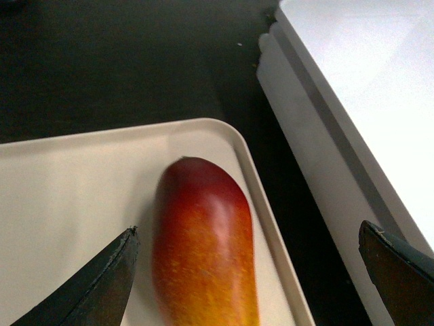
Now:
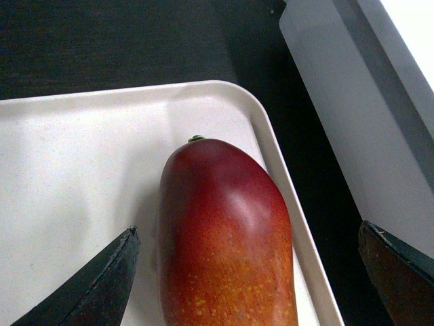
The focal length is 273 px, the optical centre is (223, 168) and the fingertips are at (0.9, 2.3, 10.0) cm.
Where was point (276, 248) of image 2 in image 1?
[234, 228]
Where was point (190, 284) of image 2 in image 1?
[169, 251]
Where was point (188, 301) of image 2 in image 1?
[167, 263]
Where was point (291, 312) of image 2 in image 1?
[244, 276]
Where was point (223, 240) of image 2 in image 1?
[194, 222]
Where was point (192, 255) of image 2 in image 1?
[171, 232]
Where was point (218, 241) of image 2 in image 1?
[190, 222]
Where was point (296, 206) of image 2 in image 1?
[265, 205]
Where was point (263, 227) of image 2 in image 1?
[225, 215]
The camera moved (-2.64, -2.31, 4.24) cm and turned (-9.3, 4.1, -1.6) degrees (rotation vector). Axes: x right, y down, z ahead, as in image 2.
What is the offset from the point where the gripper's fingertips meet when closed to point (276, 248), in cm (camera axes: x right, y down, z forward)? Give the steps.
Match in image 1: (234, 228)
Lens distortion: small
Without the rotation = (234, 228) rotated by (9.3, -4.1, 1.6) degrees = (213, 183)
Shift in y = 183 - 248 = -65 px
Pixels from centre = 183 - 168 = 15 px
Depth = (focal length * move down - pixels from centre * move ahead) / shift = (273 * (-2.31) - 15 * 4.24) / (-65) = (-630.63 - 63.6) / (-65) = -694.23 / (-65) = 10.7 cm
Right of the camera = (x - centre x) * depth / focal length = (276 - 223) * 10.7 / 273 = 2.1 cm
Down from the camera = (y - centre y) * depth / focal length = (248 - 168) * 10.7 / 273 = 3.1 cm
From the fingertips = (right, down, depth) - fingertips = (2.1, 3.1, 10.7) - (0.9, 2.3, 10.0) = (1.2, 0.8, 0.7) cm
Is that point where the fingertips would close? maybe
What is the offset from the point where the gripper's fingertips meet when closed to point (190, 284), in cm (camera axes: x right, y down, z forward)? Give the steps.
Match in image 1: (169, 251)
Lens distortion: small
Without the rotation = (169, 251) rotated by (9.3, -4.1, 1.6) degrees = (149, 204)
Shift in y = 204 - 284 = -80 px
Pixels from centre = 204 - 168 = 36 px
Depth = (focal length * move down - pixels from centre * move ahead) / shift = (273 * (-2.31) - 36 * 4.24) / (-80) = (-630.63 - 152.64) / (-80) = -783.27 / (-80) = 9.8 cm
Right of the camera = (x - centre x) * depth / focal length = (190 - 223) * 9.8 / 273 = -1.2 cm
Down from the camera = (y - centre y) * depth / focal length = (284 - 168) * 9.8 / 273 = 4.2 cm
From the fingertips = (right, down, depth) - fingertips = (-1.2, 4.2, 9.8) - (0.9, 2.3, 10.0) = (-2.1, 1.9, -0.2) cm
Is that point where the fingertips would close? maybe
